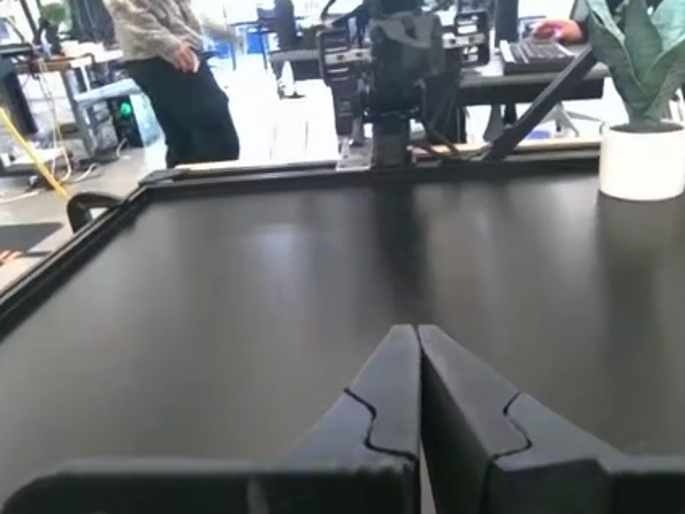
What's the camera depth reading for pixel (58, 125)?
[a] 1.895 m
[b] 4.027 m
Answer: [b]
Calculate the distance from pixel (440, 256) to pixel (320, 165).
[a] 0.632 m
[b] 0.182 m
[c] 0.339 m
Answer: [c]
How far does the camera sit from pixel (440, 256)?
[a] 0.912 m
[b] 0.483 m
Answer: [b]
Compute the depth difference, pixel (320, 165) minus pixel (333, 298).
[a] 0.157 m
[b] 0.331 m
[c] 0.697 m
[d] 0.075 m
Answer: [b]
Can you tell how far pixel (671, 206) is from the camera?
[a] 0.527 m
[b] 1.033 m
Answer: [a]
